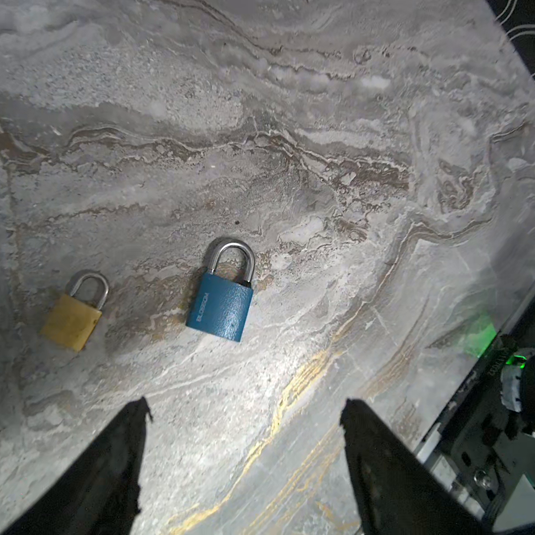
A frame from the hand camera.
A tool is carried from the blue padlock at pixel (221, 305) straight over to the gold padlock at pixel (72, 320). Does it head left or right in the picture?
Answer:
Left
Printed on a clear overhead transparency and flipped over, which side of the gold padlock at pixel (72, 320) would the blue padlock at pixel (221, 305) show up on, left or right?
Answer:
Left
